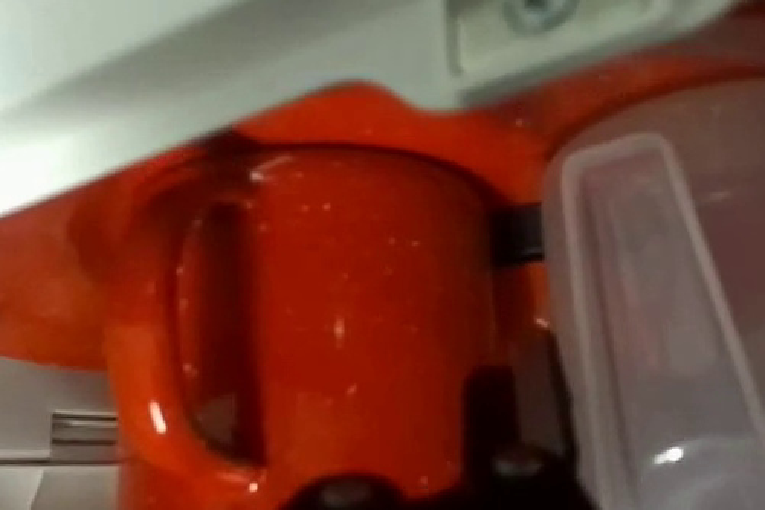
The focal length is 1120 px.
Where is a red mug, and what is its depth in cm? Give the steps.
Pixel: (358, 283)
Edge pixels: (108, 365), (494, 336)
Size in pixels = √((494 - 108)² + (365 - 336)²) = 387 px
Actual size ≈ 7.4 cm
Distance = focal length · actual size / size in pixels = 1120 · 7.4 / 387 = 21.4 cm
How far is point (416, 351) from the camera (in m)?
0.210
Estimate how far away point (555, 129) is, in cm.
20.8
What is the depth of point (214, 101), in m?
0.110
